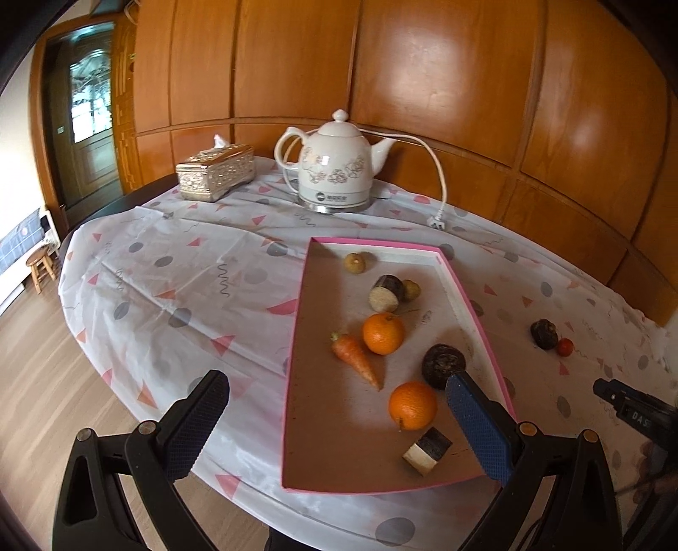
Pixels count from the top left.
Which is nearest the camera out of the surface at 201,309 and the surface at 173,134? The surface at 201,309
distance from camera to the surface at 262,430 (cm)? 18.3 cm
what depth is the surface at 457,351 at
Answer in cm. 22.3 cm
Tell me how much more distant the surface at 508,265 is than the surface at 313,317. Answer in cm. 11.3 cm
dist the surface at 173,134 to the surface at 508,265 (cm)? 115.1 cm
